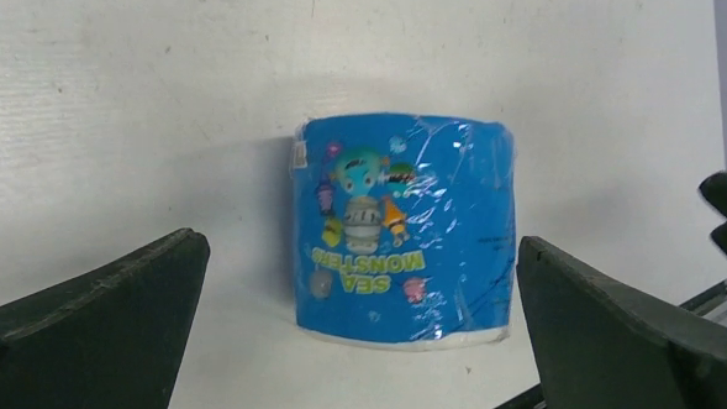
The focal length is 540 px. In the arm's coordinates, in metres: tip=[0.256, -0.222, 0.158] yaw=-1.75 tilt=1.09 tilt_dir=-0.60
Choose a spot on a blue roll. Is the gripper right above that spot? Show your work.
Blue roll: at (404, 177)
Going straight down, the gripper lands at: (186, 229)
Error right in the image ≈ 0.057 m
Error up in the image ≈ 0.024 m
Image right, in the arm's axes = (cos(yaw), sin(yaw)) = (cos(-1.75), sin(-1.75)) = (-0.178, -0.984)
Image up, in the arm's axes = (-sin(yaw), cos(yaw)) = (0.984, -0.178)
Move = error right * image right + error up * image up = 0.057 * (-0.178, -0.984) + 0.024 * (0.984, -0.178) = (0.013, -0.060) m
Goal = tip + move = (0.256, -0.222) + (0.013, -0.060) = (0.269, -0.282) m
Length of the move = sqrt(0.013^2 + (-0.060)^2) = 0.061 m
Lined up (within 0.02 m)? 0.061 >= 0.02, so no
